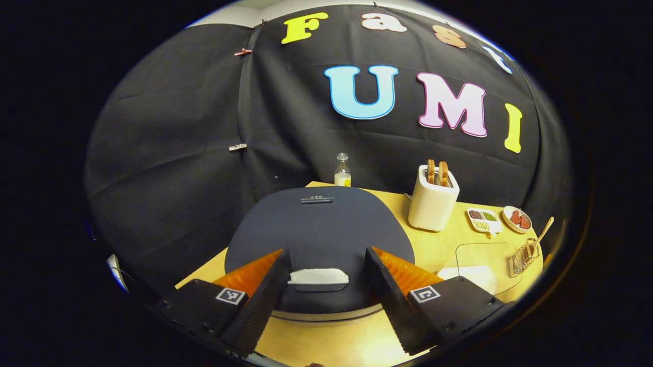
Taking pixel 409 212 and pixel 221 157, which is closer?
pixel 409 212

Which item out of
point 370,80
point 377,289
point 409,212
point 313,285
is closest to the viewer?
point 377,289

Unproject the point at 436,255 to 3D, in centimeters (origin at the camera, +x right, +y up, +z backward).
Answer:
(28.5, -20.3, -31.6)

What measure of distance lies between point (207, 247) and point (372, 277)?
0.89 meters

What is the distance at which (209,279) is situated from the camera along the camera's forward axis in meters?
0.25

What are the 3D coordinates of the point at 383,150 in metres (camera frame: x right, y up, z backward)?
(0.234, 0.170, -0.634)

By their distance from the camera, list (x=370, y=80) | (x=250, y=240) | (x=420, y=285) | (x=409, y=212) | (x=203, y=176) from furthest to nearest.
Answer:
(x=203, y=176) → (x=370, y=80) → (x=409, y=212) → (x=250, y=240) → (x=420, y=285)

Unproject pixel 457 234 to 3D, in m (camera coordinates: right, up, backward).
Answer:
(0.409, -0.169, -0.367)

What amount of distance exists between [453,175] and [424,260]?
1.515 ft

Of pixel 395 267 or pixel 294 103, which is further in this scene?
pixel 294 103

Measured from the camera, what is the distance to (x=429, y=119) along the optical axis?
510 millimetres

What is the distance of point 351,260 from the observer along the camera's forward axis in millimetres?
146

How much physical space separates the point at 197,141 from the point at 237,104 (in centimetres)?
34.3

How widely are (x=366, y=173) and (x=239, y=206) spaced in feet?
2.39

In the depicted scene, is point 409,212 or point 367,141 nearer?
point 409,212

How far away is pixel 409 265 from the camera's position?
103 millimetres

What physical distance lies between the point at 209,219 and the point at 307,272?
78.7cm

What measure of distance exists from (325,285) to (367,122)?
2.162 ft

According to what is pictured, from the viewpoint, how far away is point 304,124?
70.4 cm

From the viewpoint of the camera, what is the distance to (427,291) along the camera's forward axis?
0.199 ft

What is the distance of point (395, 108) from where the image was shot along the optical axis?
0.55 m

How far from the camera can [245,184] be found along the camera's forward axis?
874 millimetres

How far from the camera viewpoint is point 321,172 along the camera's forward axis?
2.505 feet
